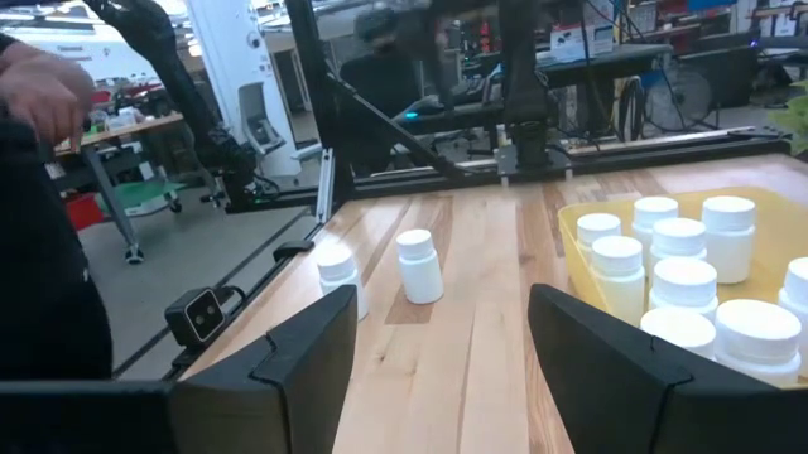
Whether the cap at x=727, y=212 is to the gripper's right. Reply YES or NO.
YES.
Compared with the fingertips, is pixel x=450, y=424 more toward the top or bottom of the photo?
Bottom.
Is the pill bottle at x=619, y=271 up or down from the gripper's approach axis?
Down.
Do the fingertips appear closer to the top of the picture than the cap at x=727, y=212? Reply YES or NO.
NO.
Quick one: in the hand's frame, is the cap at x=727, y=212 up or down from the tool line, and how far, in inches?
2.0 inches down.
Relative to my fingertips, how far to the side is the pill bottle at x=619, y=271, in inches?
5.9 inches right.
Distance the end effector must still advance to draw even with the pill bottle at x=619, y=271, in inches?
7.3 inches.
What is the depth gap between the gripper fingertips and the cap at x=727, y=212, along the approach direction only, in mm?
227 millimeters.
